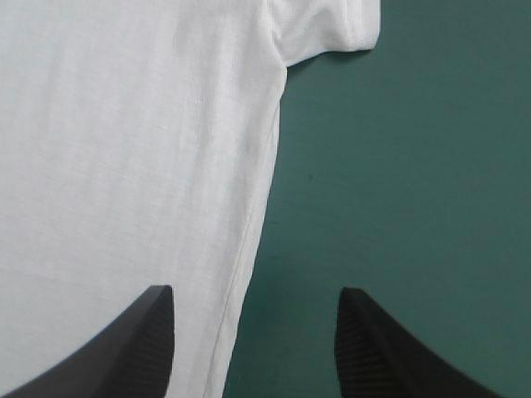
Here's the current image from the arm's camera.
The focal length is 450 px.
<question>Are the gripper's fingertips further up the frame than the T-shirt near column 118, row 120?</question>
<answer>No.</answer>
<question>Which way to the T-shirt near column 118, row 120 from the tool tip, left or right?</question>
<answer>Left, that's it.</answer>
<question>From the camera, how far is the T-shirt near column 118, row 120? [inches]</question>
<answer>10.9 inches or so.</answer>
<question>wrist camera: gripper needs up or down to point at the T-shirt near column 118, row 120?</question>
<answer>Head up to aim at the T-shirt near column 118, row 120.</answer>
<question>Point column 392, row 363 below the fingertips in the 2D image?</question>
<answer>Yes.</answer>
